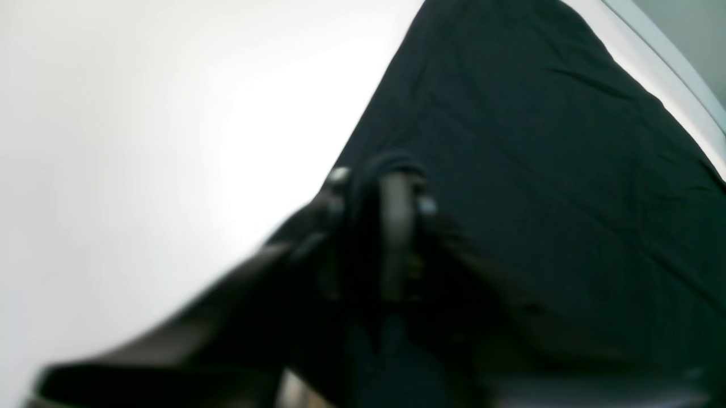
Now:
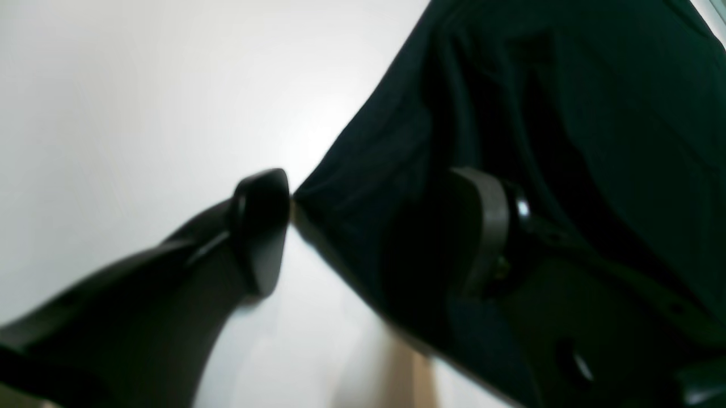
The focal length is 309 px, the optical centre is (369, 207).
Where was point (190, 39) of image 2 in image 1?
[154, 177]
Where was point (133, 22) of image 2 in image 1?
[106, 169]
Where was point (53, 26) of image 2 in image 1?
[40, 180]
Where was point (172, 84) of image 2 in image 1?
[139, 218]
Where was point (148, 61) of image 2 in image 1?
[119, 200]
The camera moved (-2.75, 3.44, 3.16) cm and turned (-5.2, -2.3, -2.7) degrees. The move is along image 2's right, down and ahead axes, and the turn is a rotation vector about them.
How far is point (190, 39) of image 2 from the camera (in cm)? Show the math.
Match in image 1: (154, 177)
Lens distortion: small
With the camera's turn undone = (154, 177) rotated by (5.2, 2.3, 2.7) degrees = (171, 140)
Parallax in y = 140 − 39 = 101 px
Pixels from centre = 140 − 207 = -67 px
Depth = (focal length × move down − pixels from centre × move ahead) / parallax = (309 × 3.44 − (-67) × 3.16) / 101 = (1062.96 − (-211.72)) / 101 = 1274.68 / 101 = 12.6 cm
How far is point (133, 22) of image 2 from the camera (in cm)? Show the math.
Match in image 1: (106, 169)
Lens distortion: small
With the camera's turn undone = (106, 169) rotated by (5.2, 2.3, 2.7) degrees = (125, 130)
Parallax in y = 130 − 22 = 108 px
Pixels from centre = 130 − 207 = -77 px
Depth = (focal length × move down − pixels from centre × move ahead) / parallax = (309 × 3.44 − (-77) × 3.16) / 108 = (1062.96 − (-243.32)) / 108 = 1306.28 / 108 = 12.1 cm
